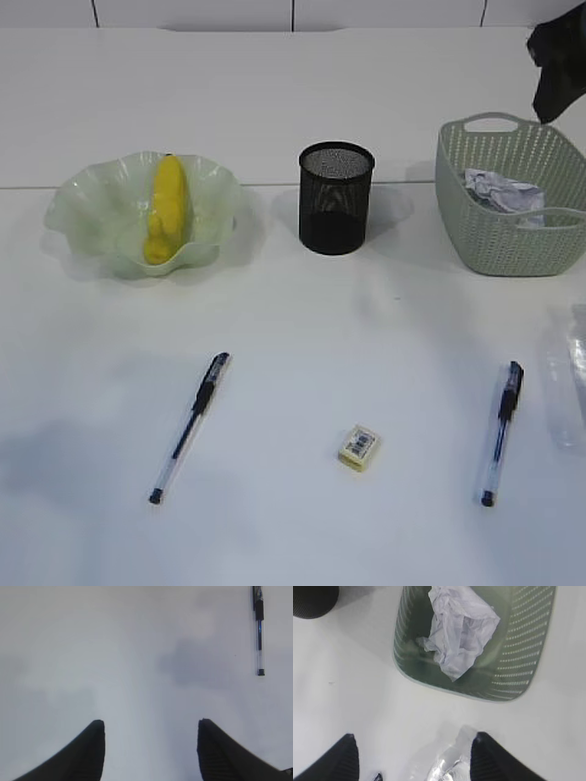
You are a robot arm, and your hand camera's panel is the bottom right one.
For the fingertips to be even with the basket at (531, 646), the arm must advance 186 millimeters.
The lateral correction needed for the basket at (531, 646) is to the right.
